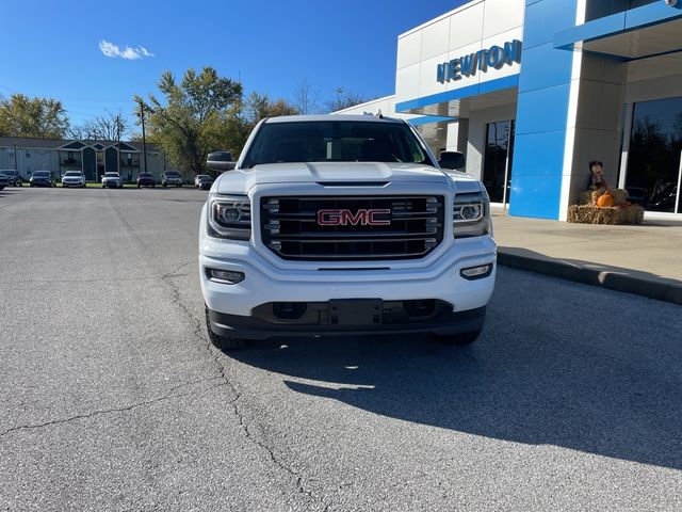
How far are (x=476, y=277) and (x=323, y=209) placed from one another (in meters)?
1.13

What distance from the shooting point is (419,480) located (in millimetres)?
2494

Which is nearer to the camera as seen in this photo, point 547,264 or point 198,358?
point 198,358

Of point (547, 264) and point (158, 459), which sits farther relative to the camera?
point (547, 264)

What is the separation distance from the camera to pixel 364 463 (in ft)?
8.66

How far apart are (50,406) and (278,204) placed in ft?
6.07

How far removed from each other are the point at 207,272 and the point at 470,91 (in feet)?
53.0

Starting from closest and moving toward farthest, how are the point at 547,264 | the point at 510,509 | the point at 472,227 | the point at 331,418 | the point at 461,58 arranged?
the point at 510,509
the point at 331,418
the point at 472,227
the point at 547,264
the point at 461,58

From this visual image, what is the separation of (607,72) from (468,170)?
8650 mm

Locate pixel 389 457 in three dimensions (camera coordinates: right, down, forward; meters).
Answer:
(0.25, 1.02, 2.71)

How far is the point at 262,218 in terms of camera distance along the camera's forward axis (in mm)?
3400

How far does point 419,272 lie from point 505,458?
3.96ft

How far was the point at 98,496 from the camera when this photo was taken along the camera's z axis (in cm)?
234

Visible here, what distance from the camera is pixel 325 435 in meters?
2.91

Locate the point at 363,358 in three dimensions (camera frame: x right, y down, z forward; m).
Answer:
(0.18, 0.79, 4.08)

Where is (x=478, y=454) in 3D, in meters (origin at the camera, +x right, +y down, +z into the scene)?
(0.71, 1.02, 2.73)

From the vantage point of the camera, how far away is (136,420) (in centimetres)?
307

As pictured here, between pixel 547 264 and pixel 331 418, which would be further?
pixel 547 264

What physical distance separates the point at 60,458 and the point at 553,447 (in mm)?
2525

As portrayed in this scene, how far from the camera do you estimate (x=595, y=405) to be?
10.9 ft

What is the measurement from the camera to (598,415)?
3.18m

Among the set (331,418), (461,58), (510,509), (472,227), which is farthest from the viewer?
(461,58)

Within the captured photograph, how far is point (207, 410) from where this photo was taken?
321 centimetres
